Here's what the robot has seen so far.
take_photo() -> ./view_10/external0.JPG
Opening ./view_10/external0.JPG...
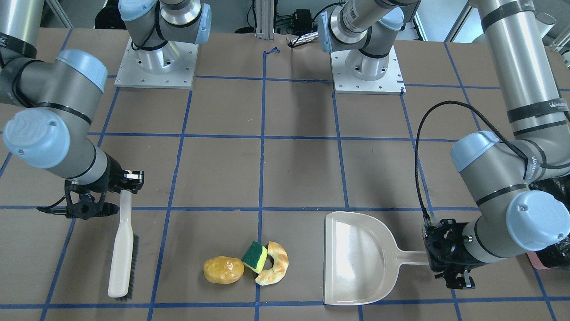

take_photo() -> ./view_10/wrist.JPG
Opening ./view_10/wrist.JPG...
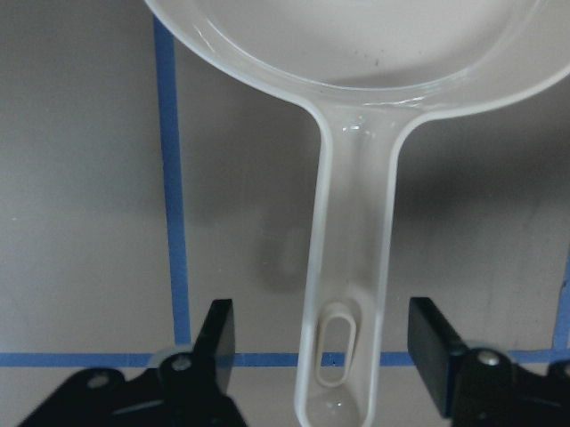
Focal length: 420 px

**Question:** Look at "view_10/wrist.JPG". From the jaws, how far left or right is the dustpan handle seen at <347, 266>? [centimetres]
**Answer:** Right: 1.1 cm

